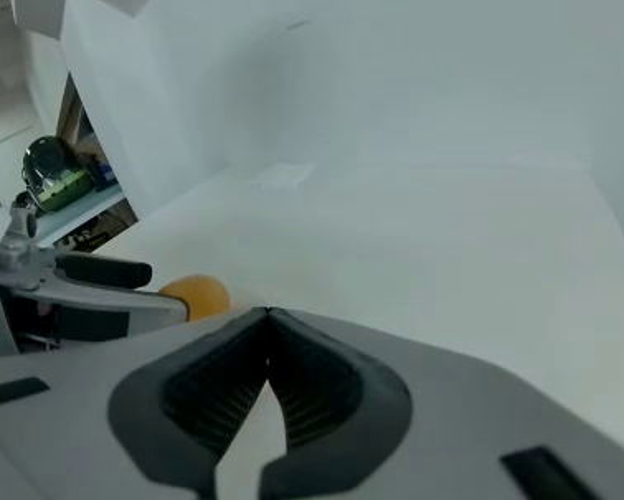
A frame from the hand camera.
The spot at (170,124) appears at a camera distance of 671 mm.
The estimated depth of the food at (193,294) from the camera is 211 mm.
The spot at (142,47) sits 496 mm from the camera.
The estimated depth of the spot at (436,68) from the camera is 282 mm.
Relative to the camera, the spot at (172,84) sits at a depth of 564 mm.
The segment joining the spot at (137,230) and the food at (193,294) has a length of 383 mm.
Of the spot at (96,172) and the spot at (94,48), the one nearer the lens is the spot at (94,48).
From where the picture was taken, the spot at (137,230) is about 469 mm away.
